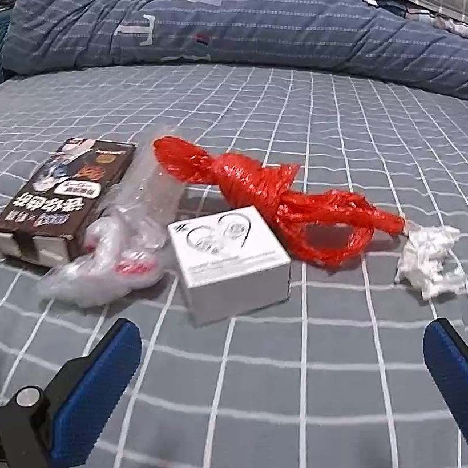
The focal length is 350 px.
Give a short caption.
An open gripper faces boxes, plastic bags and a crumpled tissue on a grey checked sheet.
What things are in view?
Dark box, white box, red plastic bag, clear plastic bag, crumpled tissue, bedding, gripper jaws
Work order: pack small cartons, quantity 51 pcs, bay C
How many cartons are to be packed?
The work order calls for 51 pcs.
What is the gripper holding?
Nothing, its jaws are open
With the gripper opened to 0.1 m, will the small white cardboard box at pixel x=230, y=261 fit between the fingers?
yes
